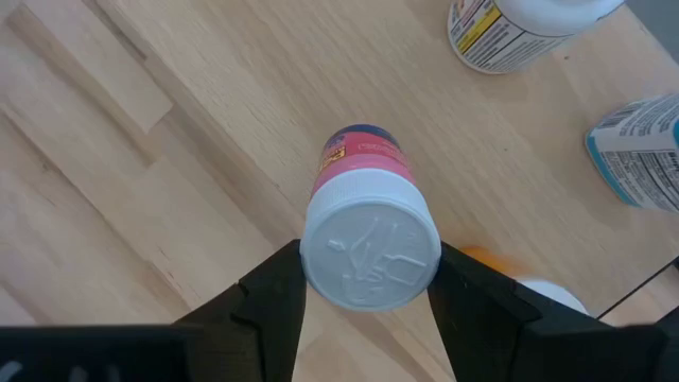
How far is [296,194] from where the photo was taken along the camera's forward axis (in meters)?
0.192

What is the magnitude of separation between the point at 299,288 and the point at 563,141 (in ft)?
0.548

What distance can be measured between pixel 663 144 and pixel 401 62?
117 millimetres

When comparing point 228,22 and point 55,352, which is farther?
point 228,22

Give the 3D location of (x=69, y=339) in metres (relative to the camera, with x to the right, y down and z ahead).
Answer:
(-0.027, 0.015, 0.035)

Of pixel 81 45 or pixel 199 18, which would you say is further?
pixel 81 45

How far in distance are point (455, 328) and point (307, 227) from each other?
44 millimetres

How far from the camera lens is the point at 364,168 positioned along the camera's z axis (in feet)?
0.327

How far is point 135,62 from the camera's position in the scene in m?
0.338

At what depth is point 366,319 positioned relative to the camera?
1.143 ft

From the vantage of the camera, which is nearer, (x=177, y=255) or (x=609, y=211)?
(x=609, y=211)

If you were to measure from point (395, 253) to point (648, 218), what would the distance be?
17.7cm

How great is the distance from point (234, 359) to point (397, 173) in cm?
6.7

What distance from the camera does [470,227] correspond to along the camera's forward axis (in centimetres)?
18.8

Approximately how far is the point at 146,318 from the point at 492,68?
1.276 ft

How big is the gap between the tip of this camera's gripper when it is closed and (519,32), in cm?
10.3

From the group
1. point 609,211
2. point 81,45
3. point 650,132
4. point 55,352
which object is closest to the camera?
point 55,352

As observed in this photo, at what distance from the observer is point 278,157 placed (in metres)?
0.190

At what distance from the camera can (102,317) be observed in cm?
36.4

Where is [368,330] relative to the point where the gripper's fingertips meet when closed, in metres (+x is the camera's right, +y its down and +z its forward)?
(0.023, 0.121, 0.240)

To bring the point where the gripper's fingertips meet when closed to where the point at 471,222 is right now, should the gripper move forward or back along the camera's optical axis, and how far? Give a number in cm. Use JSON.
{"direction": "forward", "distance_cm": 7.8}

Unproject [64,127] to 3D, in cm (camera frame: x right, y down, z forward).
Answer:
(-27.6, -6.7, 34.7)

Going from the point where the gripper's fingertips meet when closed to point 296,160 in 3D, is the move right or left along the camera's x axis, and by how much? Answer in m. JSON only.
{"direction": "left", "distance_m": 0.032}

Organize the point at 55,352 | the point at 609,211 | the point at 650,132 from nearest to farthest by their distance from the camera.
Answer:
the point at 55,352 → the point at 650,132 → the point at 609,211

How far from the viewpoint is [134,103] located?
0.341 metres

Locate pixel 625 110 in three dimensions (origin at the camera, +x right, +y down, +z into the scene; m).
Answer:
(0.142, -0.040, 0.167)

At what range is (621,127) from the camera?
15.7cm
